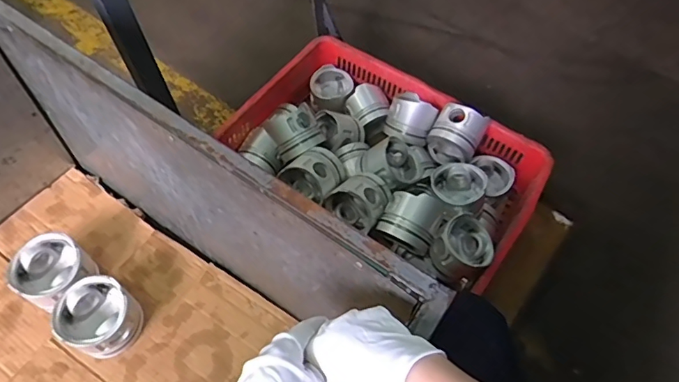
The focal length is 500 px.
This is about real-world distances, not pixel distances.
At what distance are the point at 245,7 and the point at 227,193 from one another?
4.147ft

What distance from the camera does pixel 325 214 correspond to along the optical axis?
1.657 ft

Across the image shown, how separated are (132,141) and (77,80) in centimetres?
9.9

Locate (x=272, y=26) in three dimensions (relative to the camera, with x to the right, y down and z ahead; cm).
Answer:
(-22.2, -54.9, 165.2)

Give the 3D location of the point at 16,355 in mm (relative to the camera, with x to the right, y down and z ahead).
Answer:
(-501, 256, 770)

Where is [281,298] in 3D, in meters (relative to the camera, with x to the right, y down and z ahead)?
(-0.095, 0.177, 0.814)

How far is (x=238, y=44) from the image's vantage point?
1652 millimetres

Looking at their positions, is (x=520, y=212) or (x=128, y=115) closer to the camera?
(x=128, y=115)

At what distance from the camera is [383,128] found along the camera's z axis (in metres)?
1.148

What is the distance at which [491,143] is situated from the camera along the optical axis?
1120 millimetres

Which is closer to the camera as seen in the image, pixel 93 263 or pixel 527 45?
pixel 93 263

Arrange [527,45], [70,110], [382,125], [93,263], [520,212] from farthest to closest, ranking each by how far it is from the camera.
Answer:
[527,45]
[382,125]
[520,212]
[93,263]
[70,110]

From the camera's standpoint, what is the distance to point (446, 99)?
112.7 centimetres

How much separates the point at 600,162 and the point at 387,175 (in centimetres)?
89.7

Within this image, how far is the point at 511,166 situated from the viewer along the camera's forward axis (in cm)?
110.1

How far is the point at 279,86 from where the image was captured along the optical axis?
44.17 inches

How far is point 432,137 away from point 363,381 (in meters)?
0.750

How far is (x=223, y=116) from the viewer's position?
1.473 metres

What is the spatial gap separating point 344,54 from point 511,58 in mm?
676

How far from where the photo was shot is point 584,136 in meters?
1.592

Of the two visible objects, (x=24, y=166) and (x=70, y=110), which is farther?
(x=24, y=166)

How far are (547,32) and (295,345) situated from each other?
1.596m

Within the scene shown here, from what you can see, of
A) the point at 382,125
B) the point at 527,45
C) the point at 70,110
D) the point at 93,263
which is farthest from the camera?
the point at 527,45
